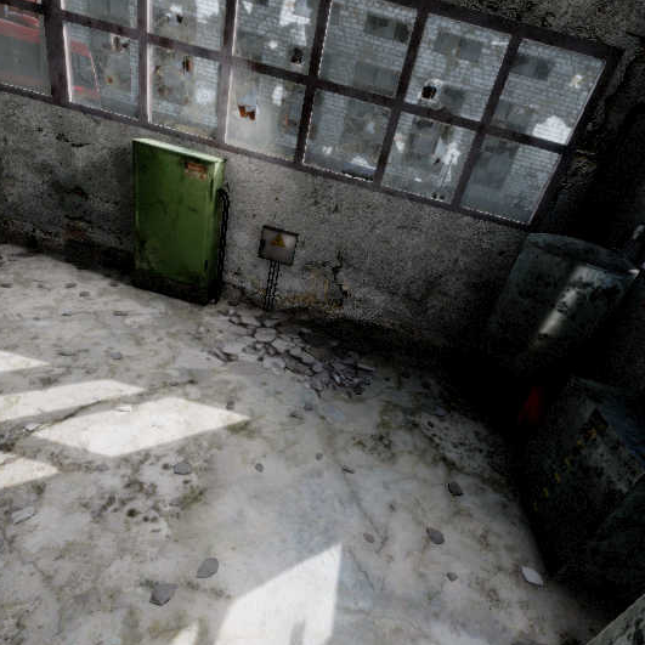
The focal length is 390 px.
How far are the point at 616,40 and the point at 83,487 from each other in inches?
322

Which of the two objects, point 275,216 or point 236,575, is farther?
point 275,216

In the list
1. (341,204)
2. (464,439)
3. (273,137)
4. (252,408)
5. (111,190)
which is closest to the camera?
(252,408)

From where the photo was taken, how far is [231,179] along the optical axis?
6665 mm

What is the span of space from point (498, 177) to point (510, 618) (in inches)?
1339

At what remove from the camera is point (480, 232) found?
21.0 feet

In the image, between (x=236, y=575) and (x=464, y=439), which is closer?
(x=236, y=575)

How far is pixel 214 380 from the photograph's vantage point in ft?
17.8

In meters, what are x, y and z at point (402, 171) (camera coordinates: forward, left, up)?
(27.95, -5.75, 10.67)

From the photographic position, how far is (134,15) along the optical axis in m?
26.5

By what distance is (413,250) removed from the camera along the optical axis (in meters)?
6.70

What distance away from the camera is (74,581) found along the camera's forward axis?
2.97 meters

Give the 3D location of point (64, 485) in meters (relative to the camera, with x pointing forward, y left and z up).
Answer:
(3.64, 2.40, -1.52)

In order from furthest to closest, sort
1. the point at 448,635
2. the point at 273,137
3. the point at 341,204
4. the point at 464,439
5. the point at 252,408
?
the point at 273,137
the point at 341,204
the point at 464,439
the point at 252,408
the point at 448,635

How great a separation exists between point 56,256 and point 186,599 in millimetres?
7031

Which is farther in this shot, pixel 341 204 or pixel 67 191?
pixel 67 191

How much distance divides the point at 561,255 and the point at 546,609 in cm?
392

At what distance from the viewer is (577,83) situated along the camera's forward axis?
24.2 metres

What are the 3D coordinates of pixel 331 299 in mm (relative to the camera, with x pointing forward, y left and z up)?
(7322, -171, 421)

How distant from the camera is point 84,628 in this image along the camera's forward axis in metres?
2.73

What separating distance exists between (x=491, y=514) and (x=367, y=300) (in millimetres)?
4042

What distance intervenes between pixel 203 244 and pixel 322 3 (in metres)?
3.86

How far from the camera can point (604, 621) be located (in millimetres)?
3505
